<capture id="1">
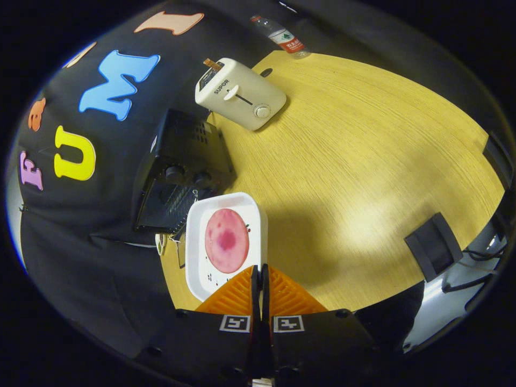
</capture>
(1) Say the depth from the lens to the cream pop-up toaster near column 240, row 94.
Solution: 269 millimetres.
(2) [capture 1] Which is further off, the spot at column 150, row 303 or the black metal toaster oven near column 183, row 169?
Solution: The spot at column 150, row 303.
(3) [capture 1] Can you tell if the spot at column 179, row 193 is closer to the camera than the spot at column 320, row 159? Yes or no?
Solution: No.
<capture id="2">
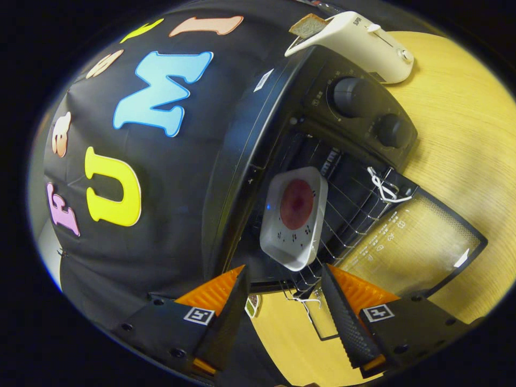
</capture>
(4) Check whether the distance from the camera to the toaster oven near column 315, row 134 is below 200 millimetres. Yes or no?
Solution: Yes.
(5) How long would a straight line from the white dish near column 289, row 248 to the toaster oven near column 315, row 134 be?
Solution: 186 millimetres.
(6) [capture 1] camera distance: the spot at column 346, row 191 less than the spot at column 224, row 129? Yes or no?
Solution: Yes.
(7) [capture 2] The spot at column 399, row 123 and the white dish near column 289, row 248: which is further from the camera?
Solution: The white dish near column 289, row 248.
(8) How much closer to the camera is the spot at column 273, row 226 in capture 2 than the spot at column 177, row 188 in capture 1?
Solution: 78 millimetres.
